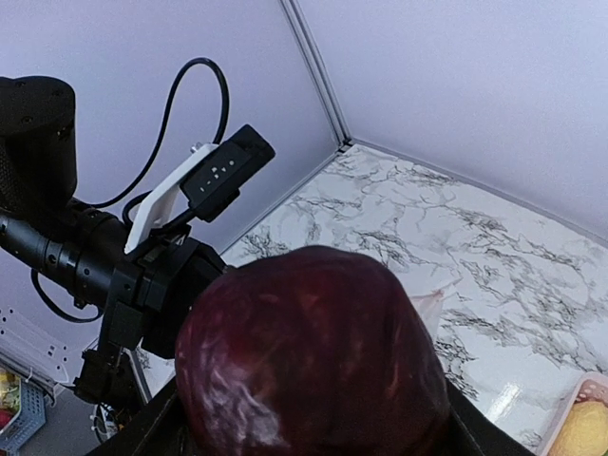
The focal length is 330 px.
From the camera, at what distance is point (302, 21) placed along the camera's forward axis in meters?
0.647

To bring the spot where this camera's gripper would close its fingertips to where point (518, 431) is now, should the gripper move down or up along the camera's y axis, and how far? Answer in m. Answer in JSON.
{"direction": "down", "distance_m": 0.195}

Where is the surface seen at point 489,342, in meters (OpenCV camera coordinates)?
(0.260, 0.157, 0.367)

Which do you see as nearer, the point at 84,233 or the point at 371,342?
the point at 371,342

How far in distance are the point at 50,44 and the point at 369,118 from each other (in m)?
0.692

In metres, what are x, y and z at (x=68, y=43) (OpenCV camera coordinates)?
(-0.401, -0.321, 0.420)

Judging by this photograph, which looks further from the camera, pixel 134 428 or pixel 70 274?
pixel 70 274

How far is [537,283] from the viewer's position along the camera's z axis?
0.386 m

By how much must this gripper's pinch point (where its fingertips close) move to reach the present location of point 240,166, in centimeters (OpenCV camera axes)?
(-2.8, -8.1, 6.6)

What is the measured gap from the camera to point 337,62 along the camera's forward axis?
675mm

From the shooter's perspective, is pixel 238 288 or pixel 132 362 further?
pixel 132 362

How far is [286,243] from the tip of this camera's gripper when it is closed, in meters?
0.556

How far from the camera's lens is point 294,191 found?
0.766 m

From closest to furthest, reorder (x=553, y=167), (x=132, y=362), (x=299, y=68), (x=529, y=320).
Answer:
(x=529, y=320), (x=553, y=167), (x=132, y=362), (x=299, y=68)

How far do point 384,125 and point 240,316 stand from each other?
0.719 m

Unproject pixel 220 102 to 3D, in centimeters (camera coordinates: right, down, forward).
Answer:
(-15.5, -25.4, 63.4)

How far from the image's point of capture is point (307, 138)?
79.1 centimetres

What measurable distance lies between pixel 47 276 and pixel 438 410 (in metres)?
0.210

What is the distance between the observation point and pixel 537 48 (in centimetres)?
30.8

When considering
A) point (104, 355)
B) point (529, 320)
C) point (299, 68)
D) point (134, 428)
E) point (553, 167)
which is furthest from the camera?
point (299, 68)

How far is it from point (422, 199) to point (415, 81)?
22.3 centimetres

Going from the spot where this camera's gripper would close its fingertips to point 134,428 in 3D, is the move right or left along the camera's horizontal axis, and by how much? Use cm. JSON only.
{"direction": "left", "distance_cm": 3.8}

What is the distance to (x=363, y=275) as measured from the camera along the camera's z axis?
7.3 cm

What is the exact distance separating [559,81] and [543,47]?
0.167ft

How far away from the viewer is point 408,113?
2.024 ft

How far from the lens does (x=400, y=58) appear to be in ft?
1.733

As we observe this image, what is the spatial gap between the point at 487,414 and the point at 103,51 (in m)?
0.813
